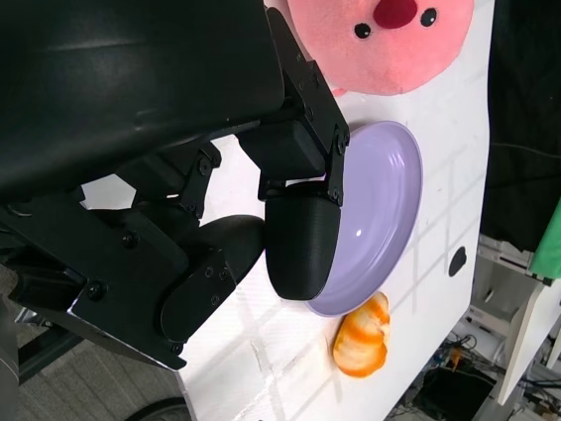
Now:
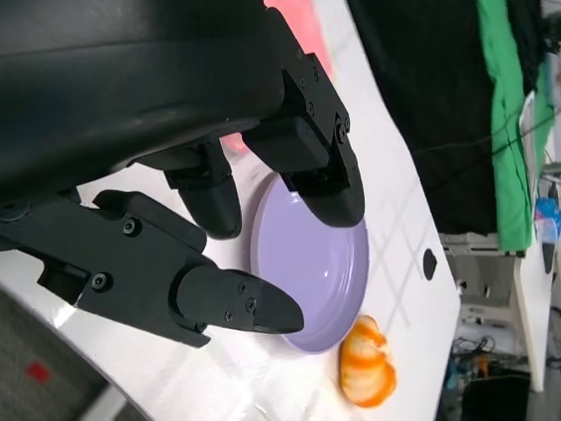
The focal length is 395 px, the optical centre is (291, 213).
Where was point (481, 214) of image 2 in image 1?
[528, 229]
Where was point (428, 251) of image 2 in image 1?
[462, 248]
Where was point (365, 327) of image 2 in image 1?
[376, 304]
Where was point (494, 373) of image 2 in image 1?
[462, 369]
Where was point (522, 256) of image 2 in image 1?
[548, 284]
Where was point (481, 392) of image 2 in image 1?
[442, 379]
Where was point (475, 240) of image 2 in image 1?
[508, 250]
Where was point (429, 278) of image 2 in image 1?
[451, 274]
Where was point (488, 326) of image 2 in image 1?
[475, 326]
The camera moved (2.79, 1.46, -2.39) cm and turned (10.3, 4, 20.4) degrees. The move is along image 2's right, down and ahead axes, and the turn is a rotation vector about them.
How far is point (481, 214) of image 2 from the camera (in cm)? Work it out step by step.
Match in image 1: (528, 229)
Lens distortion: small
With the camera's turn undone = (528, 229) rotated by (-10.3, -4, -20.4) degrees = (497, 221)
Disparity in x = 497 - 481 = 16 px
Pixels from centre = 497 - 291 = 206 px
Depth = (focal length * move right - pixels from centre * move ahead) / disparity = (395 * 2.79 - 206 * (-2.39)) / 16 = (1102.05 - (-492.34)) / 16 = 1594.39 / 16 = 99.6 cm
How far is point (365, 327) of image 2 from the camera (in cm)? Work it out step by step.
Match in image 1: (376, 304)
Lens distortion: small
With the camera's turn undone = (376, 304) rotated by (-10.3, -4, -20.4) degrees = (392, 346)
Disparity in x = 392 - 365 = 27 px
Pixels from centre = 392 - 291 = 101 px
Depth = (focal length * move right - pixels from centre * move ahead) / disparity = (395 * 2.79 - 101 * (-2.39)) / 27 = (1102.05 - (-241.39)) / 27 = 1343.44 / 27 = 49.8 cm
